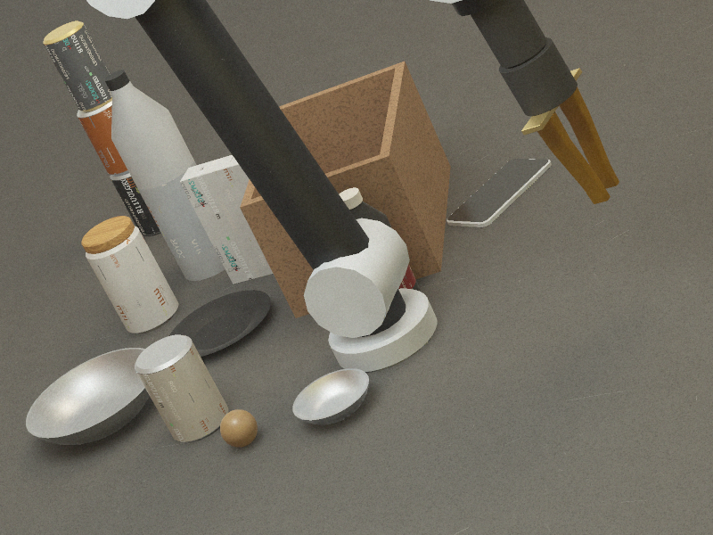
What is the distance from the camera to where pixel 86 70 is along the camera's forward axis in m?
2.430

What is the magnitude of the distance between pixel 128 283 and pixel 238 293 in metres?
0.148

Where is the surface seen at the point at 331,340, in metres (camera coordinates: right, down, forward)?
(-0.030, 0.086, 1.942)

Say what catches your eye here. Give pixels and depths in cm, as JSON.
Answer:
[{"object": "bowl", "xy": [331, 397], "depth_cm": 188.8}, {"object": "bottle", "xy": [160, 174], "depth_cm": 225.6}]

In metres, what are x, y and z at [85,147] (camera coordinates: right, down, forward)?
(-0.505, -0.223, 3.064)

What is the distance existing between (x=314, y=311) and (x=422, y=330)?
12.7cm

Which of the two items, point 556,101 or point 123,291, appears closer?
point 556,101

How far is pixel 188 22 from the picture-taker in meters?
1.761

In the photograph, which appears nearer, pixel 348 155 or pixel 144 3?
pixel 144 3

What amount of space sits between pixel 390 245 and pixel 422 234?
132 millimetres

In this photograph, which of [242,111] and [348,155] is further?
[348,155]

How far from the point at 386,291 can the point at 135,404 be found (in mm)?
361

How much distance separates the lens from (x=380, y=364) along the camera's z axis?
1.897 m

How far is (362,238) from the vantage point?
1.882m

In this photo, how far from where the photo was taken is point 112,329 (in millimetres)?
2312

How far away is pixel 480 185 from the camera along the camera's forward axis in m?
2.224

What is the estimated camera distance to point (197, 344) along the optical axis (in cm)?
215.1

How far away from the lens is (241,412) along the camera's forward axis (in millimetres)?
1872
